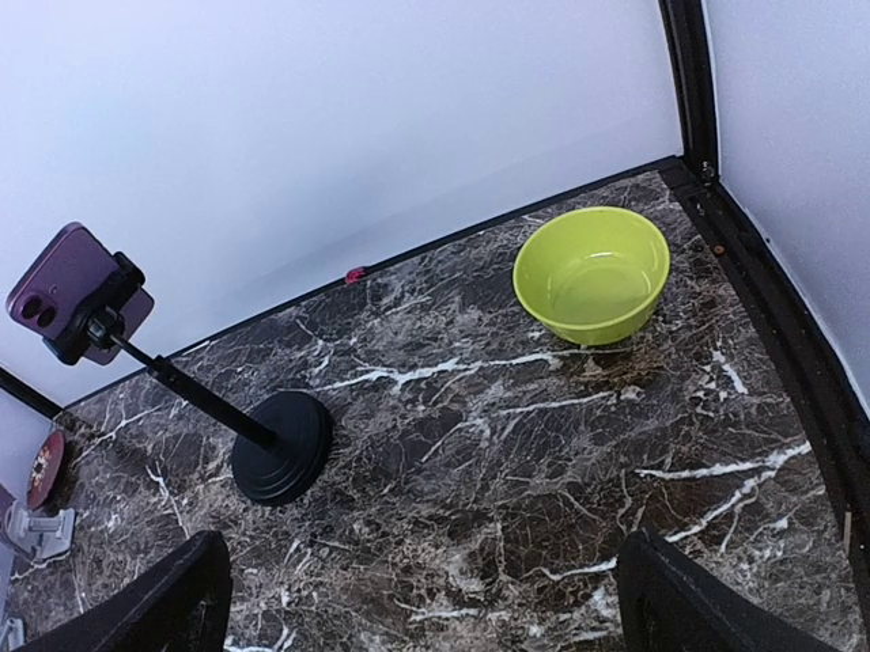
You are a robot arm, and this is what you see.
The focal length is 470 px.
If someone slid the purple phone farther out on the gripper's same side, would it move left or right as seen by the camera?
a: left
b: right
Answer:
a
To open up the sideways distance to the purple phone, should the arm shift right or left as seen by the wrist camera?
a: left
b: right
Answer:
b
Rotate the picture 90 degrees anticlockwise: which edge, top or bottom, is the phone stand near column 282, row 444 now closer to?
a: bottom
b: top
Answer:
a
